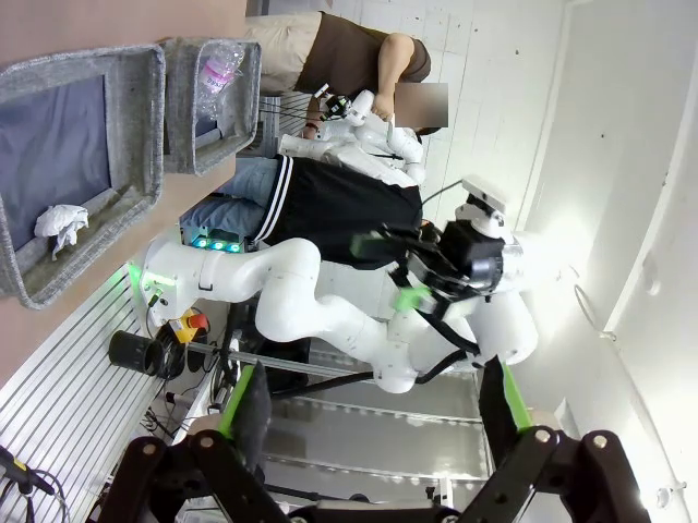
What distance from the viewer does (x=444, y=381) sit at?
3603 millimetres

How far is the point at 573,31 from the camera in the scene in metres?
2.38

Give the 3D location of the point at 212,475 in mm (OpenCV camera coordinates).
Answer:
(-34, 51, 83)

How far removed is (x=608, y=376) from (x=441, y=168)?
212.7 cm

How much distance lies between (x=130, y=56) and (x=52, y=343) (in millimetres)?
491

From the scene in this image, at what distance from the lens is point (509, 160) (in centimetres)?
310.6

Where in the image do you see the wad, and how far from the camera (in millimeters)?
(61, 226), 346 millimeters

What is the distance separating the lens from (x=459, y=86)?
288.8cm

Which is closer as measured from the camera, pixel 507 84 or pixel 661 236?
pixel 661 236

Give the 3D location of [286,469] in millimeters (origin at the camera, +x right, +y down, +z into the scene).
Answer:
(-499, 1544, 2737)

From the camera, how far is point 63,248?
36.7cm

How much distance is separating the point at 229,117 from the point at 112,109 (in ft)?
1.26

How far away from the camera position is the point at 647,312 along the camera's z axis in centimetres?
158.3

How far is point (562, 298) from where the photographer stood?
2.50 metres

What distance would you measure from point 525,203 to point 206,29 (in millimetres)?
3198

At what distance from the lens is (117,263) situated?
52.5cm

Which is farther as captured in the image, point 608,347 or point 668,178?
point 608,347

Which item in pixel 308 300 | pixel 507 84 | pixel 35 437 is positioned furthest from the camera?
pixel 507 84
